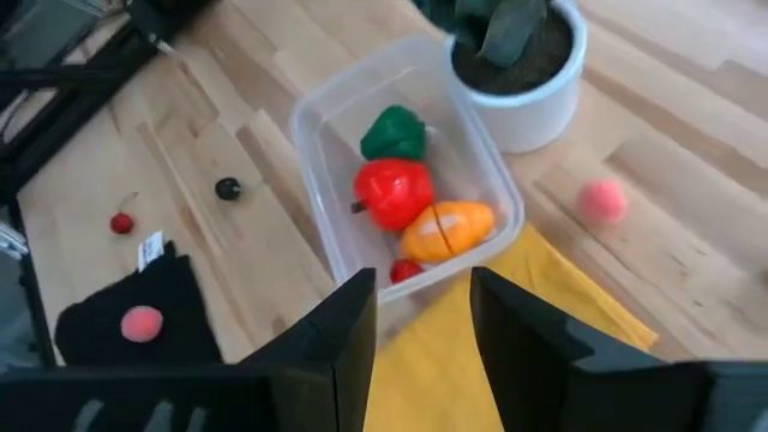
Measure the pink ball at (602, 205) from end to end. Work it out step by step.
Real size ≈ 3.0 cm
Endpoints: (602, 179), (602, 222)
Size in pixels = 222 − 179 = 43 px
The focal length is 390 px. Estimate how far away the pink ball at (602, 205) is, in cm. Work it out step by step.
Depth = focal length × real size ÷ size in pixels = 390 × 3.0 ÷ 43 = 27.2 cm
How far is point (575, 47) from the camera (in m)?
0.246
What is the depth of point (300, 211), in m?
0.373
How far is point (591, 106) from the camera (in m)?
0.306
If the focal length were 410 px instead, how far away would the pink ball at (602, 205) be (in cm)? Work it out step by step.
Depth = focal length × real size ÷ size in pixels = 410 × 3.0 ÷ 43 = 28.6 cm
